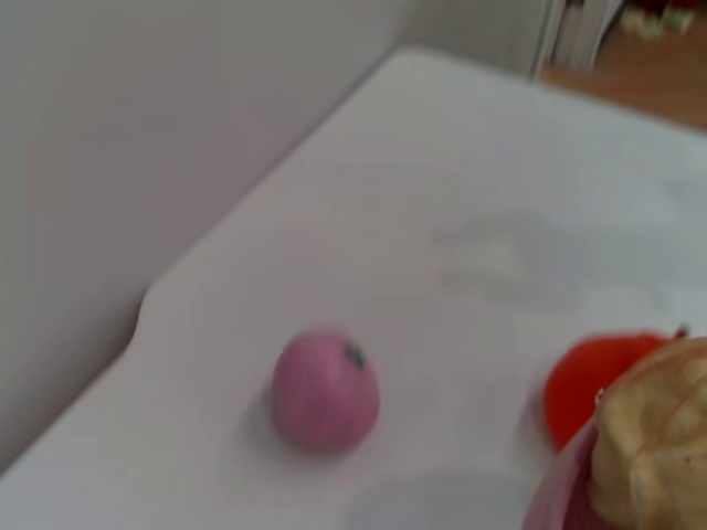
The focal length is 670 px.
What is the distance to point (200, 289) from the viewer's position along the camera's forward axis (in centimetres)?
46.3

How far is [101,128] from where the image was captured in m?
0.373

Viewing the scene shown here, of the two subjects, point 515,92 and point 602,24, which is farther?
point 602,24

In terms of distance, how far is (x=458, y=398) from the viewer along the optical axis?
0.404 m

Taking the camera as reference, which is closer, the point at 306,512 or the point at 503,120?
the point at 306,512

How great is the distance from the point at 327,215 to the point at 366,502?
235 mm

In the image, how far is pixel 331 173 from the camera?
56.3 centimetres

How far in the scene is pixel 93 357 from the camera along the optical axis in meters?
0.432

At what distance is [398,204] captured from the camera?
534 millimetres

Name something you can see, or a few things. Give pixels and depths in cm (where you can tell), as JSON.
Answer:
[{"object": "bread", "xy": [656, 442]}, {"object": "small pink ball", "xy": [326, 390], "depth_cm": 35.4}]

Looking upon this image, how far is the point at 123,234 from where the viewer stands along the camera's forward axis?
0.421m

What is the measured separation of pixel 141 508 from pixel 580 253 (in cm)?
34.3

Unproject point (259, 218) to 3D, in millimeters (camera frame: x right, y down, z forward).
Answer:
(-67, -39, 520)

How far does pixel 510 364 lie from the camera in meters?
0.423

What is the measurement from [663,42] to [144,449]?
2.335 m

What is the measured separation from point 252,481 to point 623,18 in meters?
2.396

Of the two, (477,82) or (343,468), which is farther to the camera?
(477,82)

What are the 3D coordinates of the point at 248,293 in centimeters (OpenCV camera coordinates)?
(-6.7, 1.7, 46.2)
